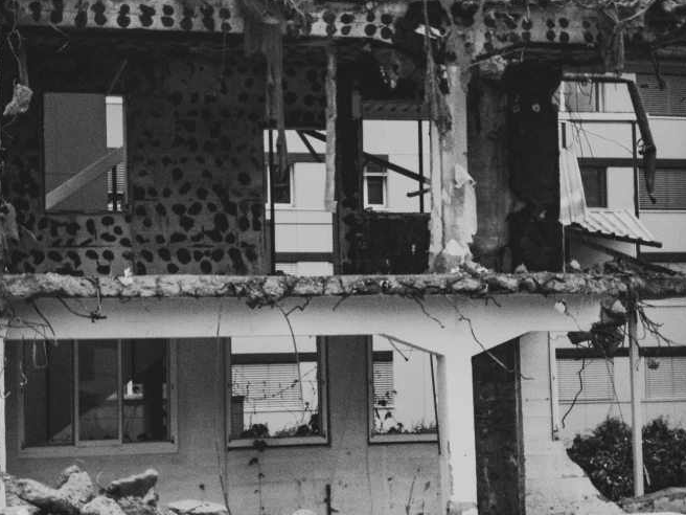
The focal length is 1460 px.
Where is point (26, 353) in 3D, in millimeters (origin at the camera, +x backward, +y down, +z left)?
(-18723, 1226, 4053)

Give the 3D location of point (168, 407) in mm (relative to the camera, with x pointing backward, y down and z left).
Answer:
(-18889, 1939, 2249)

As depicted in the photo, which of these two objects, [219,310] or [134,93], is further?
[134,93]

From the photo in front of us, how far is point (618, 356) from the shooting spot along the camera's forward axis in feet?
115

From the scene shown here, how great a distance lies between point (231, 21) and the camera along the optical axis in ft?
54.0

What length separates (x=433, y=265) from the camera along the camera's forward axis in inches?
658

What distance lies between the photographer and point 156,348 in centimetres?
1917

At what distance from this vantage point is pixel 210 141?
61.8ft

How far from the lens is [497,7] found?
17.2m

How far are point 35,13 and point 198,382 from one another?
5.42 meters

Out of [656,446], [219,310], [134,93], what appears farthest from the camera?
[656,446]

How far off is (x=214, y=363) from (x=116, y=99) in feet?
56.3

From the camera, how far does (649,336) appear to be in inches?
1394

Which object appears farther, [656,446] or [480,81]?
[656,446]

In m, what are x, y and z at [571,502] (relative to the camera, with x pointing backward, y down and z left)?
(-19.63, 3.29, -3.06)

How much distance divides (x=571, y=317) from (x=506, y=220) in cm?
303

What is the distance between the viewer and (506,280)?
1619cm

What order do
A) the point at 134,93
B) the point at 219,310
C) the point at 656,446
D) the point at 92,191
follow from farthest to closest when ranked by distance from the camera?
the point at 656,446 → the point at 92,191 → the point at 134,93 → the point at 219,310

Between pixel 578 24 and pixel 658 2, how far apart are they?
994 millimetres

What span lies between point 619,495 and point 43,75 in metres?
14.8

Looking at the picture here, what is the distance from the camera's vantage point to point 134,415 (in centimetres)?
1895

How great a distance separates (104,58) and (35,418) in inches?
184

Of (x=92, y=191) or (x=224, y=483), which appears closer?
(x=224, y=483)
